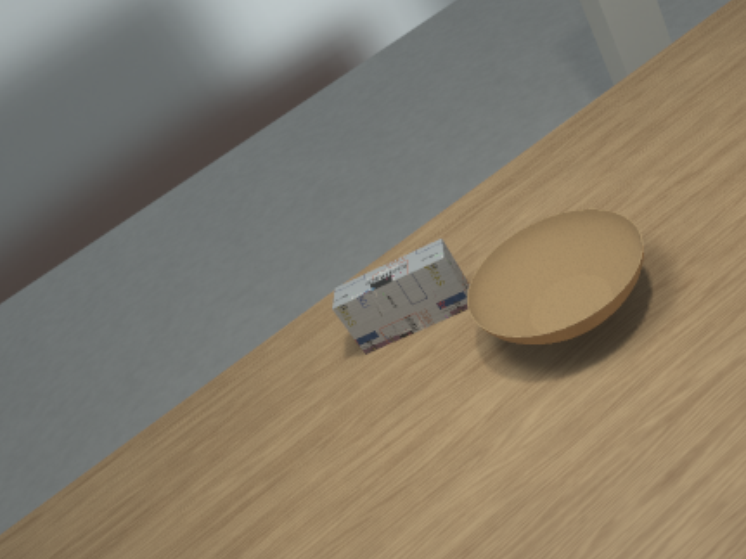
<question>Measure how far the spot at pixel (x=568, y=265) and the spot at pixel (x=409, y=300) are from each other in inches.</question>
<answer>about 8.9 inches</answer>
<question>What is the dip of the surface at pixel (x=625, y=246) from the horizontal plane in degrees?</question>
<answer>about 47 deg</answer>
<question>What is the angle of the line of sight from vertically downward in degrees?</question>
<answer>about 62 deg</answer>
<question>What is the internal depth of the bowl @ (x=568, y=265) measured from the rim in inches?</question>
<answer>about 2.5 inches</answer>
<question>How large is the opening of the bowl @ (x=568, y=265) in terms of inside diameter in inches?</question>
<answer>about 9.0 inches</answer>
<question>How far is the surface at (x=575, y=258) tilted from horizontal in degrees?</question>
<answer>about 36 deg</answer>
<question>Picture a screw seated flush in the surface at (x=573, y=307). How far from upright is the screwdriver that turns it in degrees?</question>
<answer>about 0 deg</answer>
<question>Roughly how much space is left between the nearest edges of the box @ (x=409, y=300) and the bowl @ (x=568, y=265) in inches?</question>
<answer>about 1.7 inches</answer>
